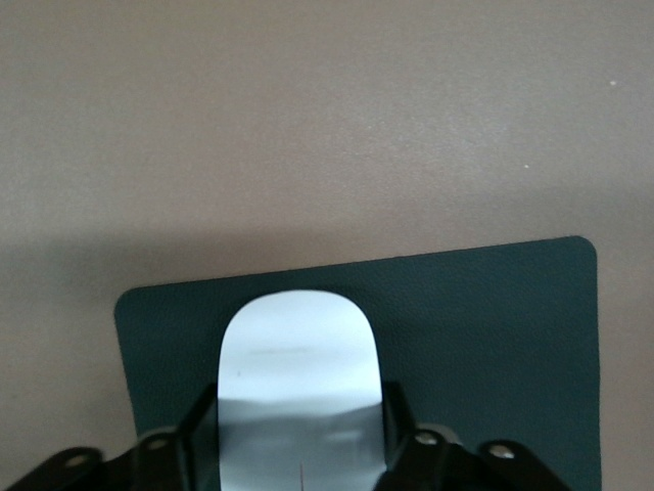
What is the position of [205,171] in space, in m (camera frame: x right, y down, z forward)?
(-0.049, -0.031, 0.156)

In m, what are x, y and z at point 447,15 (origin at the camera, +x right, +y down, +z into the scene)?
(0.046, -0.093, 0.156)

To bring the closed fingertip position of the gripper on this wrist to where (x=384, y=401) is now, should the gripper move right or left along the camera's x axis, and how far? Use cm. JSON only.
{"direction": "right", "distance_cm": 3.1}

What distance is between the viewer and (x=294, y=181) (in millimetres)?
159

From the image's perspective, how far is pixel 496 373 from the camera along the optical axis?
6.94 inches

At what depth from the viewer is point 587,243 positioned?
0.565ft

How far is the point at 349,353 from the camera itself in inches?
5.89

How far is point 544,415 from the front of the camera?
0.594 feet

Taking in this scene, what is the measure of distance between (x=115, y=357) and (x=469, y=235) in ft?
0.512

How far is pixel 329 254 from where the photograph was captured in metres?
0.164

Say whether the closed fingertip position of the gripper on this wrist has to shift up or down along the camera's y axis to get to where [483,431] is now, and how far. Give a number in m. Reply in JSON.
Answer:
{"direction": "down", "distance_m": 0.020}

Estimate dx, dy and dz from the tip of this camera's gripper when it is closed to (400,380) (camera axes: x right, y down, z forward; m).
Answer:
(0.041, -0.005, 0.009)

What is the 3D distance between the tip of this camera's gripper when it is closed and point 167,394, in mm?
58

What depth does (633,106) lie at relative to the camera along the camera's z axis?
6.56 inches

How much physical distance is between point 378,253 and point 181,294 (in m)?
0.083

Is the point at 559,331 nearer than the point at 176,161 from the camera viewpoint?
No

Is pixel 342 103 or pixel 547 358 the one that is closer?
pixel 342 103

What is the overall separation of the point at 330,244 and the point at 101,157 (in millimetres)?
96

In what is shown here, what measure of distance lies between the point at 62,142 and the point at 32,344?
82 millimetres

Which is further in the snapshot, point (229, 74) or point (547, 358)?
point (547, 358)

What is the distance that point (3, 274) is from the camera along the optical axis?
15.5 centimetres

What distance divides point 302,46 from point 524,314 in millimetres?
146

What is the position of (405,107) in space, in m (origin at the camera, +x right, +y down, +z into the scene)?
(0.030, -0.057, 0.159)

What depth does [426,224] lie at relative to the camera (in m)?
0.166

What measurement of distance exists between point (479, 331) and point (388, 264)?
0.051m
